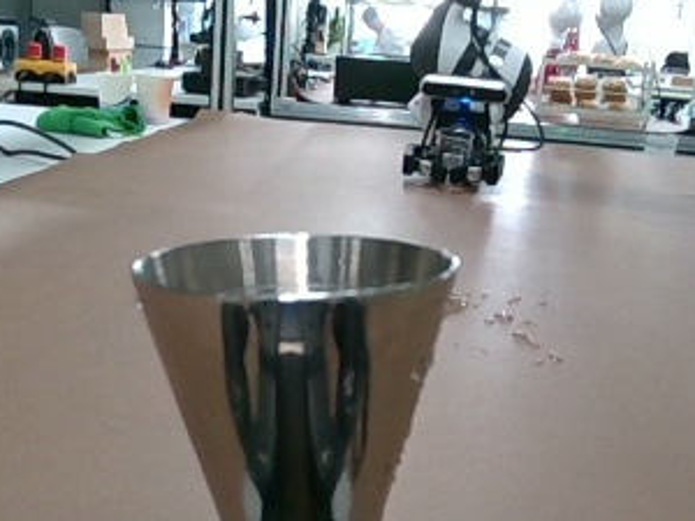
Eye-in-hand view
Give the pixel coordinates of an upright steel funnel-shaped cup.
Answer: x=295, y=404
